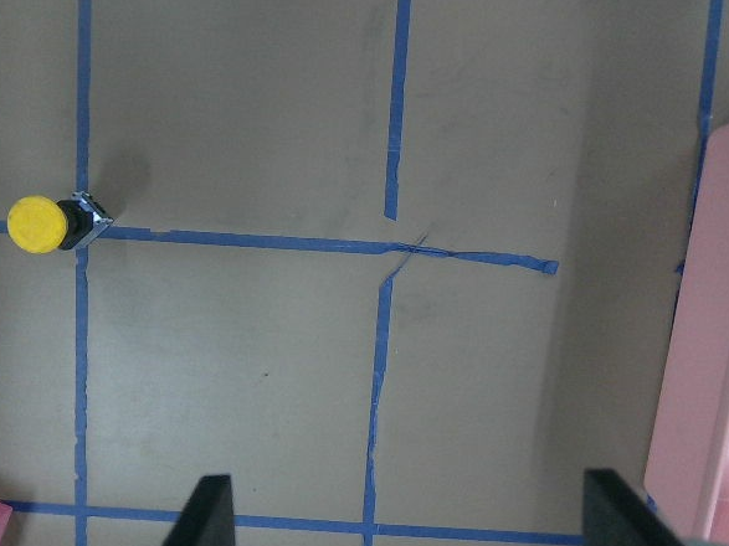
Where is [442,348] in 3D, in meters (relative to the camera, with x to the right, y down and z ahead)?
(0.064, 0.062, 0.471)

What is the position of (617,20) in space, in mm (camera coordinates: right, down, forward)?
(193, -193, 436)

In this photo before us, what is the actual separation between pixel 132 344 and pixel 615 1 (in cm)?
46.7

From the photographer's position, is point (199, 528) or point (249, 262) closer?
point (199, 528)

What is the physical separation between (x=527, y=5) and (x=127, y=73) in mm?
311

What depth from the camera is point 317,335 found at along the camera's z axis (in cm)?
47.1

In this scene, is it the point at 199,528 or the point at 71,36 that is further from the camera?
the point at 71,36

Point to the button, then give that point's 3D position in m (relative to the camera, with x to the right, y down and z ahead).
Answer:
[44, 223], at (-0.206, -0.032, 0.369)

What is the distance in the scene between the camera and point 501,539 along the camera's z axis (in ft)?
1.613

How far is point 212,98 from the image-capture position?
44.6 centimetres

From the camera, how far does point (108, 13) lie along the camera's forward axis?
0.437 metres

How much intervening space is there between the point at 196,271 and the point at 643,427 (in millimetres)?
391

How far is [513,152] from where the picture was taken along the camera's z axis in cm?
45.0

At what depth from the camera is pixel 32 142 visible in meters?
0.449

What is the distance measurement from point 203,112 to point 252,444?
274 mm

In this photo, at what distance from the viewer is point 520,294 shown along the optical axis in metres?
0.465

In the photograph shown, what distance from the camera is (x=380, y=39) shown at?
44.0 centimetres
